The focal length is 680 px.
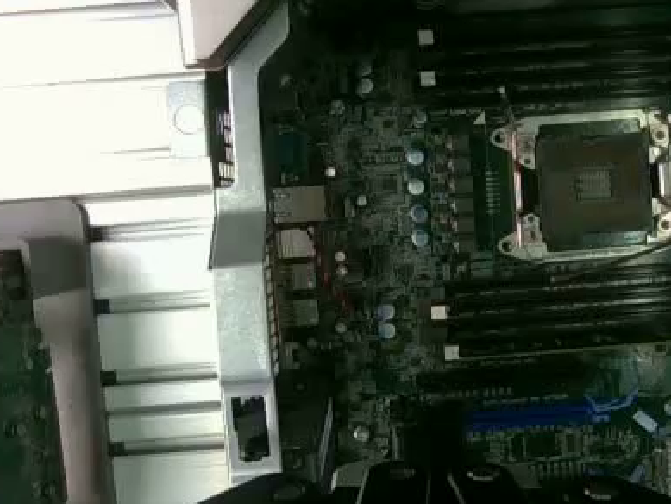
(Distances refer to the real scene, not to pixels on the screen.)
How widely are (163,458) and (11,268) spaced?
0.431ft

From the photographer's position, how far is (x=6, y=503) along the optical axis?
316mm

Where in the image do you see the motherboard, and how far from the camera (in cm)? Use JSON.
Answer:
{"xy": [597, 323], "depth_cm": 34.4}

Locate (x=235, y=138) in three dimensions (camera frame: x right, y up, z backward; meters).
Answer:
(-0.031, 0.036, -0.217)

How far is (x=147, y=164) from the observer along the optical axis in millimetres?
372

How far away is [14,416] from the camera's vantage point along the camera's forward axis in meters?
0.325

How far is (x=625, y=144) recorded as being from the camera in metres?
0.336

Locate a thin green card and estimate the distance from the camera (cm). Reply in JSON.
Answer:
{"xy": [12, 408], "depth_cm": 32.4}

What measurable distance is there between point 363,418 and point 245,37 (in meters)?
0.215

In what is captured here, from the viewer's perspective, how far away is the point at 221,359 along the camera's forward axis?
207mm

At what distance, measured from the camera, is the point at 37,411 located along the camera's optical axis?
1.125ft

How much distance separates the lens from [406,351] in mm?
353

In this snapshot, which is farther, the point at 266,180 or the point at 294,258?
the point at 294,258

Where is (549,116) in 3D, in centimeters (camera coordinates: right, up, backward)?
(11.0, 7.0, -33.9)

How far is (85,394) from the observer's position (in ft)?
1.249

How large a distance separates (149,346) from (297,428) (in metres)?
0.140

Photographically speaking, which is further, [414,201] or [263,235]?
[414,201]

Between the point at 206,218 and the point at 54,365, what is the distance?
0.115 meters
